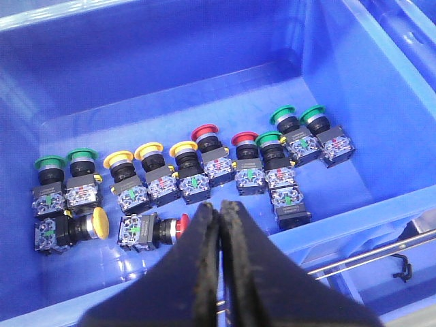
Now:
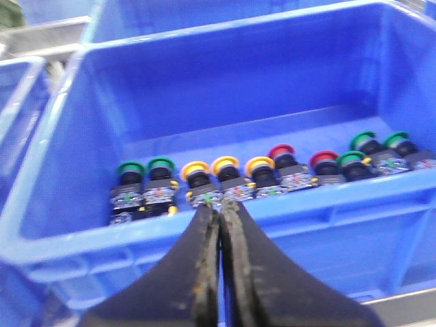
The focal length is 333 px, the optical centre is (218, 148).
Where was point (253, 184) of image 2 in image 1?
[177, 175]
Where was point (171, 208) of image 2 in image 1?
[96, 209]
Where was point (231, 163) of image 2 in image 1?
[155, 149]
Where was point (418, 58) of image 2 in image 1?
[336, 36]
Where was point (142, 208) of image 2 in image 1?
[66, 212]
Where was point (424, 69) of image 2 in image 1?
[341, 50]
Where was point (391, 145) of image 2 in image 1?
[307, 121]
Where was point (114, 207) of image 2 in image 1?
[37, 212]
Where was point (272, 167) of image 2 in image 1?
[196, 151]
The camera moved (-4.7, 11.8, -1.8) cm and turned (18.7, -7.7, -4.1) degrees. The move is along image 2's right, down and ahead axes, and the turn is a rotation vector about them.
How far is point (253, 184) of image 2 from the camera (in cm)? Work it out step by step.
Match in image 1: (177, 175)
Lens distortion: small
Without the rotation = (177, 175) rotated by (-18.7, 7.7, 4.1) degrees = (215, 289)
Parallax in y = 289 − 184 = 105 px
Pixels from centre = 289 − 148 = 141 px
Depth = (focal length × move down − pixels from centre × move ahead) ÷ parallax = (333 × 11.8 − 141 × (-1.8)) ÷ 105 = (3929.4 − (-253.8)) ÷ 105 = 4183.2 ÷ 105 = 39.8 cm
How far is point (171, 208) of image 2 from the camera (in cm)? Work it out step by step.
Match in image 1: (96, 209)
Lens distortion: small
Without the rotation = (96, 209) rotated by (-18.7, 7.7, 4.1) degrees = (126, 319)
Parallax in y = 319 − 208 = 111 px
Pixels from centre = 319 − 148 = 171 px
Depth = (focal length × move down − pixels from centre × move ahead) ÷ parallax = (333 × 11.8 − 171 × (-1.8)) ÷ 111 = (3929.4 − (-307.8)) ÷ 111 = 4237.2 ÷ 111 = 38.2 cm
